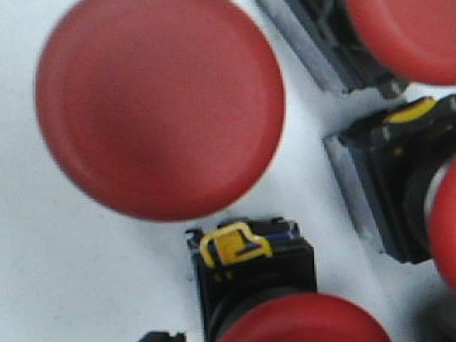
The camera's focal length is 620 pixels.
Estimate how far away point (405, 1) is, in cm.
10.2
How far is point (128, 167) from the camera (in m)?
0.095
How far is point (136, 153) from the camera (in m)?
0.095
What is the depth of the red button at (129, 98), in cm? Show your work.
Physical size ≈ 3.7 cm
Opposite edges: (37, 98), (283, 98)
Size in pixels = 283 − 37 = 246 px
Distance from the camera = focal length × physical size / size in pixels = 620 × 3.7 / 246 = 9.3 cm
